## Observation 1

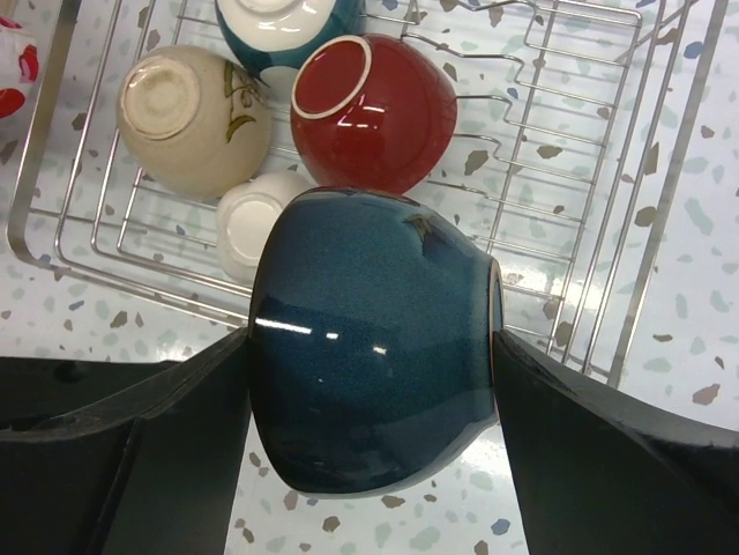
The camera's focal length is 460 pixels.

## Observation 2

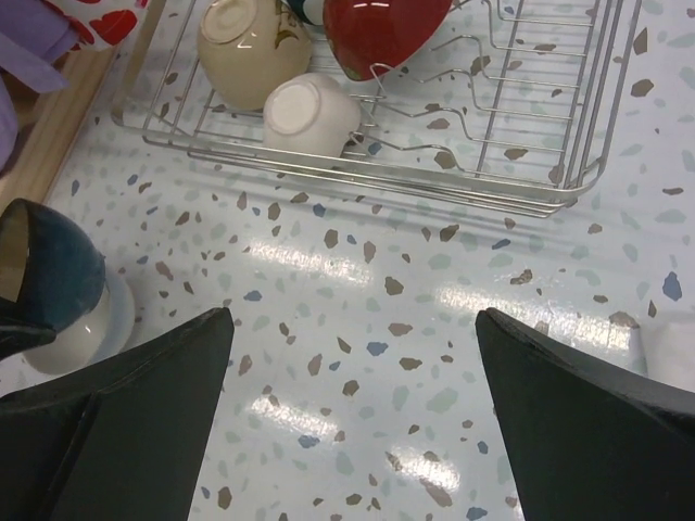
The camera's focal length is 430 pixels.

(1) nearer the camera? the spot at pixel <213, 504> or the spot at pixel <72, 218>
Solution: the spot at pixel <213, 504>
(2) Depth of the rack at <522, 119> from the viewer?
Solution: 38.6 cm
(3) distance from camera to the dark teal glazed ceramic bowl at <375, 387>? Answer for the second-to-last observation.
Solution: 12.2 cm
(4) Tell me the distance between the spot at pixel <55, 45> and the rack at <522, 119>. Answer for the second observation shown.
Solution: 45.0 cm
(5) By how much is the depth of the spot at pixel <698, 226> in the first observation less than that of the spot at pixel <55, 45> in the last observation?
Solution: 5.8 cm
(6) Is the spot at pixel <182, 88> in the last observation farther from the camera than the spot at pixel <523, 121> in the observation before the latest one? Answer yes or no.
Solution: yes
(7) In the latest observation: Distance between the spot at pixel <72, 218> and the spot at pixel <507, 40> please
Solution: 53.0 cm
